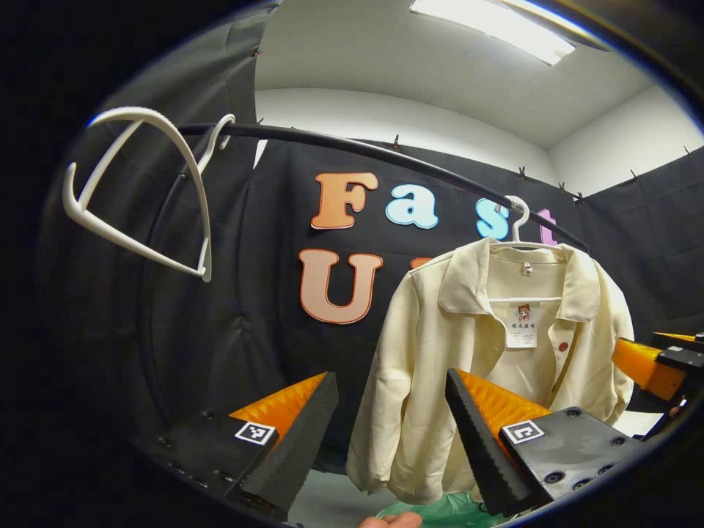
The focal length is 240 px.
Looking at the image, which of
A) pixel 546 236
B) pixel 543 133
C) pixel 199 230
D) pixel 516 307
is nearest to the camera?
pixel 516 307

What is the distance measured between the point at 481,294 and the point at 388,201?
762mm

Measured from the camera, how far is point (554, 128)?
137.9 centimetres

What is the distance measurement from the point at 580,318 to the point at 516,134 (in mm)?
2683

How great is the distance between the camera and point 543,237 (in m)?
0.843

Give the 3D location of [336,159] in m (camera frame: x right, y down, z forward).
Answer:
(-0.094, -0.568, 1.030)

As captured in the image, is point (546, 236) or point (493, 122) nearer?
point (546, 236)

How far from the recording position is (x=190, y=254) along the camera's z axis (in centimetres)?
60.8

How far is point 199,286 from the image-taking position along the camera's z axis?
65.0 cm

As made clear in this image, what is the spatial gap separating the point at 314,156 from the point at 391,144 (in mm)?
398

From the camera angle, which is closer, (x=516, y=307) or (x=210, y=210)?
(x=516, y=307)

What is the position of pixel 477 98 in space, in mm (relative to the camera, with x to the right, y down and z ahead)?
(1062, -1785, 1419)

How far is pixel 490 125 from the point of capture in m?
1.679

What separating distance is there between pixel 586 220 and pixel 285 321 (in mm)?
1848

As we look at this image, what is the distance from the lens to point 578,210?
3.228 feet

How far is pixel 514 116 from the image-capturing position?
58.08 inches

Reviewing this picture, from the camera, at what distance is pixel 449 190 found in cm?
96.6

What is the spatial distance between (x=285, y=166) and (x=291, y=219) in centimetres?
33.9

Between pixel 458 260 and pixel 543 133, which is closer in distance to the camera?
pixel 458 260

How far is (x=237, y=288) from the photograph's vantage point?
2.796ft

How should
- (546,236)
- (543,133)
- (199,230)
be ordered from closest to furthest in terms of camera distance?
(199,230)
(546,236)
(543,133)

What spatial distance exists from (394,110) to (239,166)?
148.4 cm

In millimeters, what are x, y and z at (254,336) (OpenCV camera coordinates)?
(-394, 318, 832)
